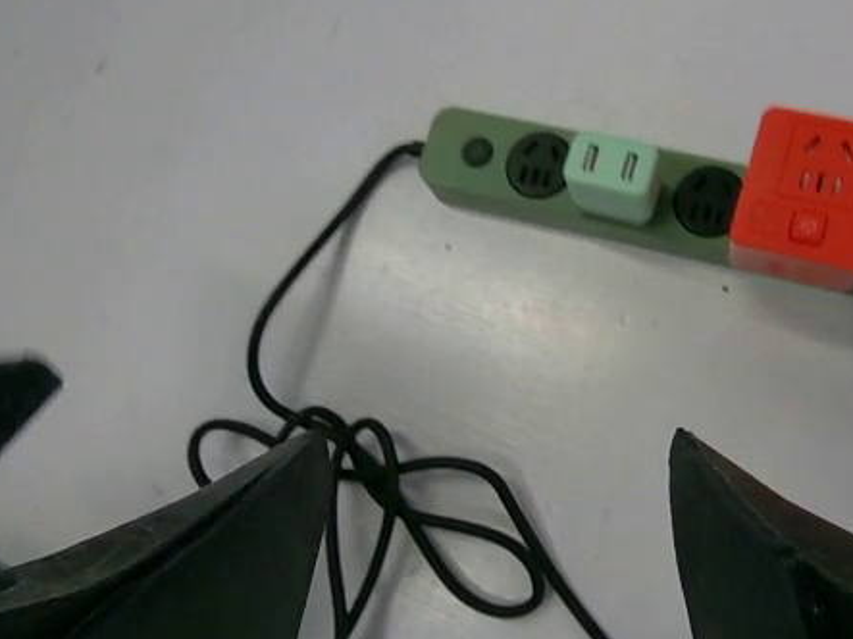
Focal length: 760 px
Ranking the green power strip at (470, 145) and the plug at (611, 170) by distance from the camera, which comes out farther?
green power strip
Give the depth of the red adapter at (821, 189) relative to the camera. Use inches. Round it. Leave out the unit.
12
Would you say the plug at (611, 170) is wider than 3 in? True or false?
False.
